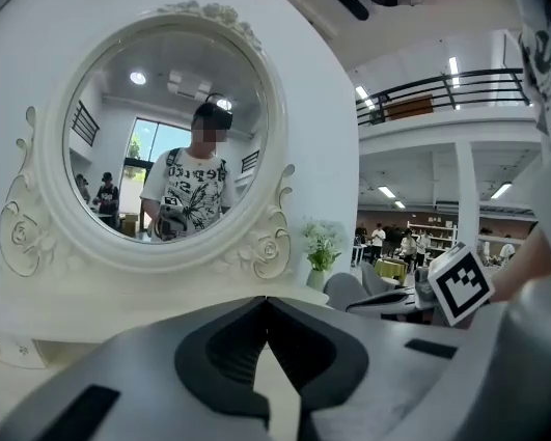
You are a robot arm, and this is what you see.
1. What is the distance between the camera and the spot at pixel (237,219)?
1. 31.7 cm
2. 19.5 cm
1.
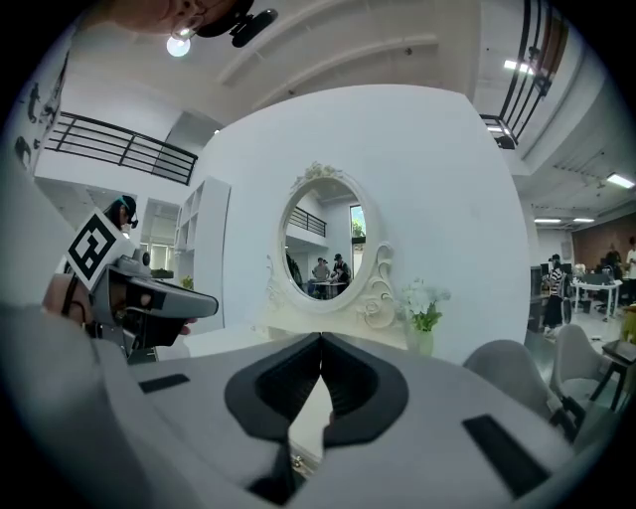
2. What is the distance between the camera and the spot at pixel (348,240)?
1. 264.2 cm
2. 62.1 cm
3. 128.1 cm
2.
